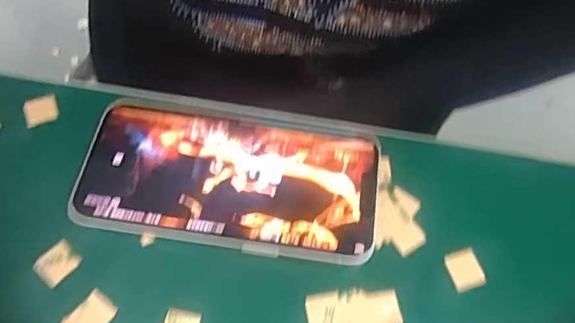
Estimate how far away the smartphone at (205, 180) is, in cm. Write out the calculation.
Edges: (83, 161), (375, 204)
Real size parallel to the image plane ≈ 14.8 cm
Size in pixels = √((375 - 83)² + (204 - 161)²) = 295 px
Focal length ≈ 520 px
Depth = focal length · real size / size in pixels = 520 · 14.8 / 295 = 26.1 cm
